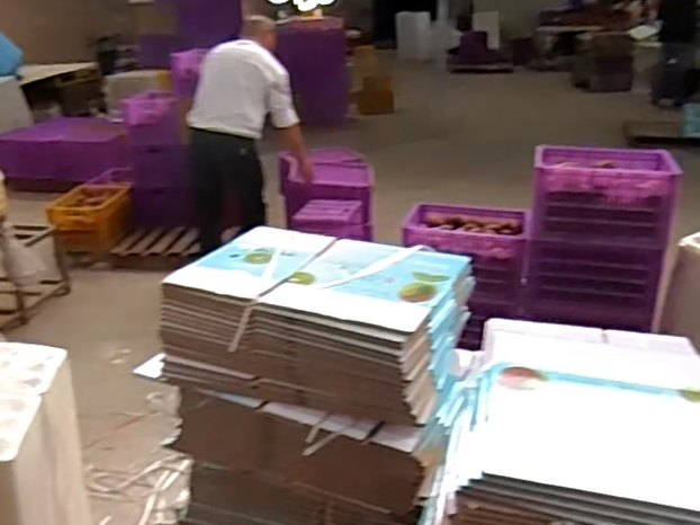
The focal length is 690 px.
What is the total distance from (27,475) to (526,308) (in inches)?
65.46

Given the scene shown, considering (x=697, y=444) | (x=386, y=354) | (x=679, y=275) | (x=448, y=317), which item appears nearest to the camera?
(x=697, y=444)

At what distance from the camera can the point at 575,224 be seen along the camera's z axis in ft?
7.446

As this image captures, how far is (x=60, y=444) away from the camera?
5.435ft

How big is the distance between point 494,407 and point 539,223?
1.585 m

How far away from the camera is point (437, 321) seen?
3.939ft

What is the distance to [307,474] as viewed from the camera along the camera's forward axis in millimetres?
1254

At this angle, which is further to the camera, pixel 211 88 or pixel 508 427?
pixel 211 88

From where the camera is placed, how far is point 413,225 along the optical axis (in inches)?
99.60

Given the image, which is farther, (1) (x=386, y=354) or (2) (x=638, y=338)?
(2) (x=638, y=338)

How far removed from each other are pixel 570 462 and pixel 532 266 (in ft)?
5.363

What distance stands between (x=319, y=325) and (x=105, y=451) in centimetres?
155.5

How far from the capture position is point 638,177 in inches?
85.08

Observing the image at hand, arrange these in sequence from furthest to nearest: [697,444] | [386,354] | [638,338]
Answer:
1. [638,338]
2. [386,354]
3. [697,444]

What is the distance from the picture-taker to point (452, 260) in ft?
4.511

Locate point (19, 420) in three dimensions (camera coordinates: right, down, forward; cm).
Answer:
(-71.2, 34.1, 147.7)

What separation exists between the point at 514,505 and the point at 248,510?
76.4 cm

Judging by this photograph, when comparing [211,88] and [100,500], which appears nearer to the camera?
[100,500]

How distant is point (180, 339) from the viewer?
1.258 meters

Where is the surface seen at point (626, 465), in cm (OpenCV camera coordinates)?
(31.5, 23.1, 78.1)

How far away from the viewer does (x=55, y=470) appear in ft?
5.356

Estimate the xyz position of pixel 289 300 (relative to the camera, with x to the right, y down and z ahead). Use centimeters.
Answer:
(-10.4, 6.5, 118.4)

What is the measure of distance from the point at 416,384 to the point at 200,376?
0.404 m
